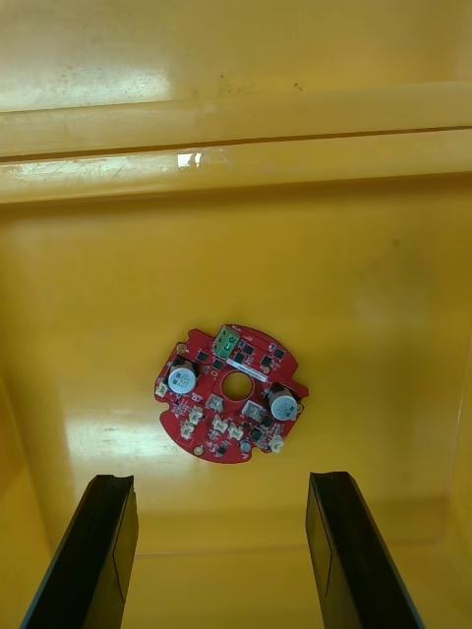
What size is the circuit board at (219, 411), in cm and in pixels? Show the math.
True size ≈ 8.9 cm
Opposite edges: (195, 455), (263, 333)
Size in pixels = √((263 − 195)² + (455 − 333)²) = 140 px
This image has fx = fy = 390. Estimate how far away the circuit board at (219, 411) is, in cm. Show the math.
Depth = focal length × true size ÷ size in pixels = 390 × 8.9 ÷ 140 = 24.8 cm
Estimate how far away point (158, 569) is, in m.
0.291
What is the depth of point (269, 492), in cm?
27.6
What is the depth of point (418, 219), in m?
0.214
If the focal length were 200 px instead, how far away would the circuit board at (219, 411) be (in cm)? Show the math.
Depth = focal length × true size ÷ size in pixels = 200 × 8.9 ÷ 140 = 12.7 cm
